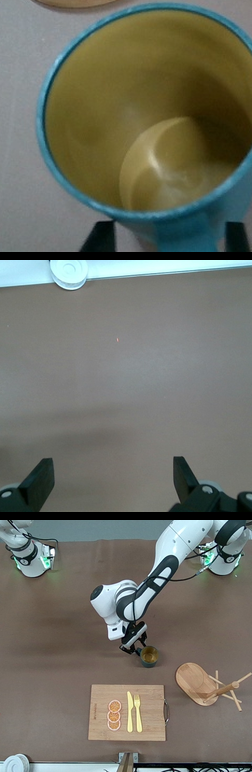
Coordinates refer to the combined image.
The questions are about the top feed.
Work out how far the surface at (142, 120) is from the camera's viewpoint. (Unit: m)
0.207 m
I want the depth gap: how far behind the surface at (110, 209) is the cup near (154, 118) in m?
0.089 m
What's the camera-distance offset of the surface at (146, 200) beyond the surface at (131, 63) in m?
0.036 m
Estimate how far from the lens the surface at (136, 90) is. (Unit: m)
0.188 m
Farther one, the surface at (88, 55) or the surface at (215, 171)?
the surface at (215, 171)
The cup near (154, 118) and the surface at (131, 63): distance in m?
0.045 m
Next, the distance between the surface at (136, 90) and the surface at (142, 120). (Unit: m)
0.023 m
